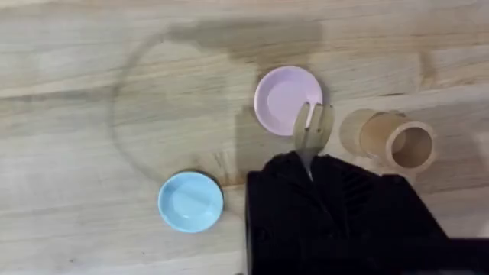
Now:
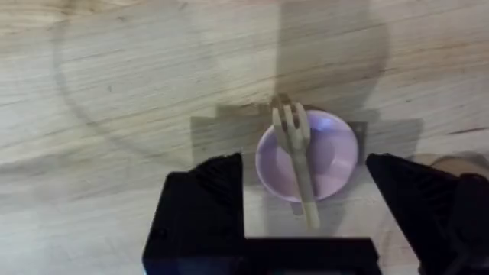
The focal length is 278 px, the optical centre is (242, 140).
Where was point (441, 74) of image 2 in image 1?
[372, 53]
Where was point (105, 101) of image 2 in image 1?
[156, 49]
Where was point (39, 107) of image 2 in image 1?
[109, 48]
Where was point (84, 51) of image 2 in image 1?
[149, 13]
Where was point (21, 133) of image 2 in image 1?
[91, 65]
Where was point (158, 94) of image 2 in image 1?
[192, 47]
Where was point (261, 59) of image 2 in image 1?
[262, 31]
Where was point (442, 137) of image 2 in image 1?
[376, 97]
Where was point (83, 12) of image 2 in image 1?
out of view
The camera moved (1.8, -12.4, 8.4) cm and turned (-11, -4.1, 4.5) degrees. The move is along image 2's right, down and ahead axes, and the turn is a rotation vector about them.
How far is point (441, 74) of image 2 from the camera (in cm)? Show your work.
Match in image 1: (372, 53)
Lens distortion: small
Without the rotation = (372, 53) rotated by (11, 4.1, -4.5) degrees = (400, -28)
Parallax in y = -28 - 74 = -102 px
Pixels from centre = -28 - 140 = -168 px
Depth = (focal length × move down - pixels from centre × move ahead) / parallax = (278 × (-12.4) - (-168) × 8.4) / (-102) = (-3447.2 - (-1411.2)) / (-102) = -2036 / (-102) = 20.0 cm
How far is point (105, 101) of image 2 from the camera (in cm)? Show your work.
Match in image 1: (156, 49)
Lens distortion: small
Without the rotation = (156, 49) rotated by (11, 4.1, -4.5) degrees = (162, -5)
Parallax in y = -5 - 101 = -106 px
Pixels from centre = -5 - 140 = -145 px
Depth = (focal length × move down - pixels from centre × move ahead) / parallax = (278 × (-12.4) - (-145) × 8.4) / (-106) = (-3447.2 - (-1218)) / (-106) = -2229.2 / (-106) = 21.0 cm
